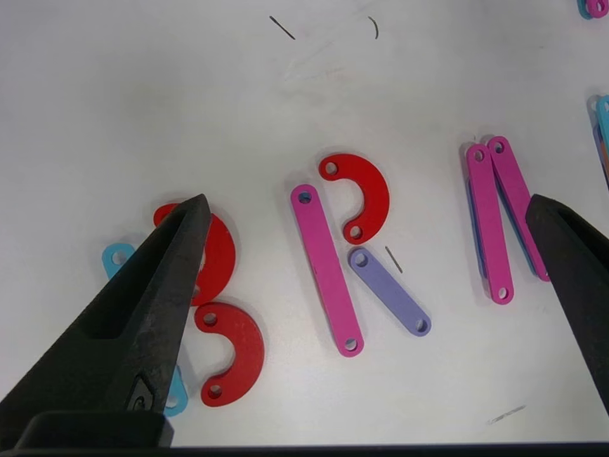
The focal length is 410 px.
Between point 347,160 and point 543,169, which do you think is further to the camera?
point 543,169

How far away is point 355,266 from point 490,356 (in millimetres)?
142

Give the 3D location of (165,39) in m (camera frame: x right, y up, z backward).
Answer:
(-0.095, 0.130, -0.288)

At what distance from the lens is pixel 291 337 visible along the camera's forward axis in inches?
11.92

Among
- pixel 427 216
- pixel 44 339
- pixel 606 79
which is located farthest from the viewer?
pixel 606 79

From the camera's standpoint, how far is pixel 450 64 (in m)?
0.320

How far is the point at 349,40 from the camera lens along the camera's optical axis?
30.7 cm

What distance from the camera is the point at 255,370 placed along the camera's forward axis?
291mm

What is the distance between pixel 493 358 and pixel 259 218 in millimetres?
224

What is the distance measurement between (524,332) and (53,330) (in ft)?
1.164

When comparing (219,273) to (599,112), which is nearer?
(219,273)

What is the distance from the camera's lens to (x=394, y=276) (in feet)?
1.032

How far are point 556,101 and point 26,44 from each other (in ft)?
1.320

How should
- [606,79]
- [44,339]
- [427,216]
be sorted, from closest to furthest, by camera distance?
[44,339] → [427,216] → [606,79]

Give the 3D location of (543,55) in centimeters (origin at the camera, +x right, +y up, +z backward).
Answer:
(20.7, 15.0, -33.4)

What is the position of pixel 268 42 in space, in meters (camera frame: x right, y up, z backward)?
(-0.026, 0.135, -0.298)

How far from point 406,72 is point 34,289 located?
303 mm

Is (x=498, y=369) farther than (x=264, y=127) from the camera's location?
Yes

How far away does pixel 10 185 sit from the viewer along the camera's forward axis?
0.903 ft

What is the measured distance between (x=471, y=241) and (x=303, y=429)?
0.642 feet

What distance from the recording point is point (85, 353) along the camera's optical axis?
0.076m

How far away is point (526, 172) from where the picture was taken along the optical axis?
0.332 metres

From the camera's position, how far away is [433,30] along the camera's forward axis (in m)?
0.317
